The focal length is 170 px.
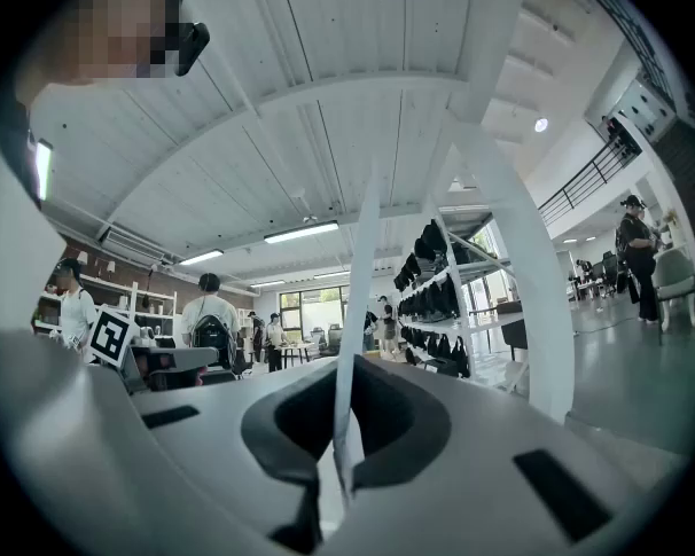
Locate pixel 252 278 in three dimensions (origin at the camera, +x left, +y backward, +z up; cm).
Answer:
(270.3, -457.1, -1.5)

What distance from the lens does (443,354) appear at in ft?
3.65

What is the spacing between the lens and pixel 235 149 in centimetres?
133.3

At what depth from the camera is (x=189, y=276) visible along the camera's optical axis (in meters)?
3.63

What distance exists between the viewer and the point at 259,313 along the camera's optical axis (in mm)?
5027

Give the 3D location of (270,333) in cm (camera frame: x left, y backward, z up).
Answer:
(170.2, -353.7, -122.2)

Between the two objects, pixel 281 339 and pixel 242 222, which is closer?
pixel 242 222

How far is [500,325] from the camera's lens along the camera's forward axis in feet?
2.88

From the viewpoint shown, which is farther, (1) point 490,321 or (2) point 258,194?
(2) point 258,194

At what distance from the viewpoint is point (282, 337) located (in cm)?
371.4

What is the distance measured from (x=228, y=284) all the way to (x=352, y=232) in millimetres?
4077

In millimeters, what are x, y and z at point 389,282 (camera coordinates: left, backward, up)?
(-1235, -4991, -139)

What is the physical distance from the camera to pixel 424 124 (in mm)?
1274

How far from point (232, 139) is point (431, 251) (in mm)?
2161

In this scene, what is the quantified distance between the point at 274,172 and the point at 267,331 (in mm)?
3181

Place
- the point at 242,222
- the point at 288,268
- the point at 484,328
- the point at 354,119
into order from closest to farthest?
the point at 484,328, the point at 354,119, the point at 242,222, the point at 288,268

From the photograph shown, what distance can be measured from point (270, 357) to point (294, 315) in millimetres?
1701

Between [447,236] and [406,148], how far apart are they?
1.30 m

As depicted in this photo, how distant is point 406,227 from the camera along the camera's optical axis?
11.114ft

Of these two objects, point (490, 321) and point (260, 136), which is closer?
point (490, 321)

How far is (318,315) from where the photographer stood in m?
4.97

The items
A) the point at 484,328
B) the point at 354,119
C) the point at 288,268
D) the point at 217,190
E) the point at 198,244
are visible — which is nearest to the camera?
the point at 484,328

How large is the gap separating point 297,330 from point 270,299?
1296 millimetres
